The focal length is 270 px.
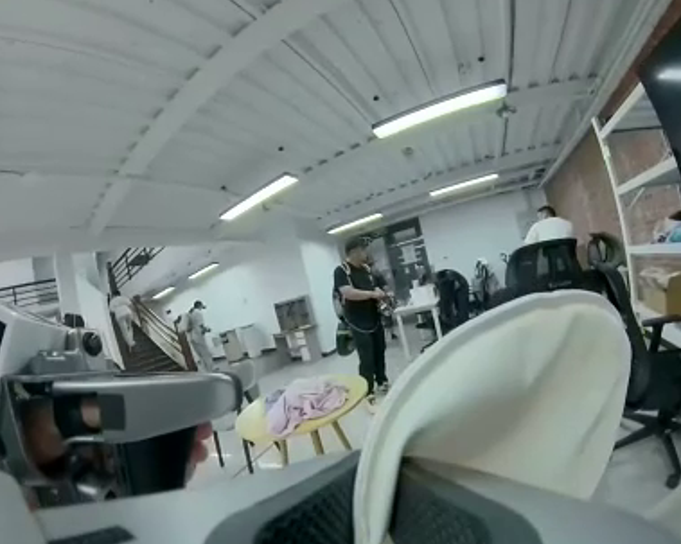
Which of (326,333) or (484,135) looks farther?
(326,333)

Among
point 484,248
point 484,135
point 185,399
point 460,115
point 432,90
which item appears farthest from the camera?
point 484,248

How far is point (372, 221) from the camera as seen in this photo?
5299mm

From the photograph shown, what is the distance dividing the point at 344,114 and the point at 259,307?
363.3cm

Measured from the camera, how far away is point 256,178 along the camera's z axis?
355.0 centimetres

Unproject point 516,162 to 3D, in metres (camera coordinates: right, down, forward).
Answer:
(2.882, -1.998, 4.010)

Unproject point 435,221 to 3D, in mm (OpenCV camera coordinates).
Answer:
(1780, -1005, 5026)

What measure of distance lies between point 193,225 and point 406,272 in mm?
3742

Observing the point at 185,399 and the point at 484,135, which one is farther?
the point at 484,135

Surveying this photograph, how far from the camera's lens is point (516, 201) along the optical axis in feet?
15.201

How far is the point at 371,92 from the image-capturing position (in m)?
2.383

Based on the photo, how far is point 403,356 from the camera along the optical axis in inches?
140.37

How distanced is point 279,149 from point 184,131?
1053 millimetres

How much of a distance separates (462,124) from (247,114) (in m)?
2.351

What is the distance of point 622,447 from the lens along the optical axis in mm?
731

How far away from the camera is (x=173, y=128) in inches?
75.76

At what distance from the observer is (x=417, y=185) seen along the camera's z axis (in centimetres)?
479.6

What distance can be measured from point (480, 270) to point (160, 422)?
15.852ft

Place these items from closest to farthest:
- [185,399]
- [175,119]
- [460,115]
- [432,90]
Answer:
[185,399]
[175,119]
[432,90]
[460,115]

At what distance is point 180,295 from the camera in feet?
17.882

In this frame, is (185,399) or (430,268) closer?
(185,399)

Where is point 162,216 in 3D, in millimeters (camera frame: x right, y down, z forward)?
(-2397, -815, 3497)

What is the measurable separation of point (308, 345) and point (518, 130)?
4837 mm
